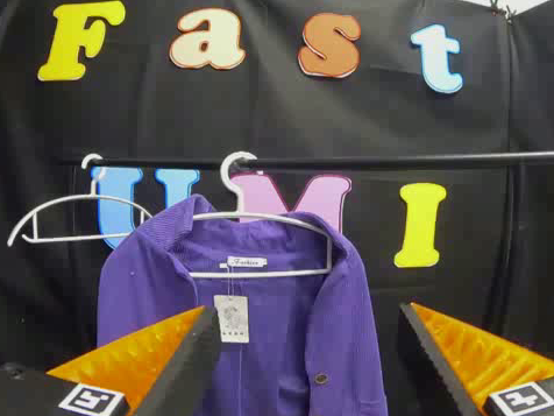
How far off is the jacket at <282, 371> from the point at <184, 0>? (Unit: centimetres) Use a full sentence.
The distance from the point at <184, 0> to the jacket at <282, 371> is 114.0 cm.

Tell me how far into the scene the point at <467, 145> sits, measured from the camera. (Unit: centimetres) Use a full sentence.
The camera is separated from the point at <467, 145> by 109.9 cm.

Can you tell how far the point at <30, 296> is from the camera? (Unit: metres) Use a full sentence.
Along the camera's viewing axis, the point at <30, 296> is 0.956 m out.

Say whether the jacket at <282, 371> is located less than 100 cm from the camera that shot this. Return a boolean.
true

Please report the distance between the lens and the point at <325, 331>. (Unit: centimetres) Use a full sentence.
The camera is separated from the point at <325, 331> by 53.7 cm.

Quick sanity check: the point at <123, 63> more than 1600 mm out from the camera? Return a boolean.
false

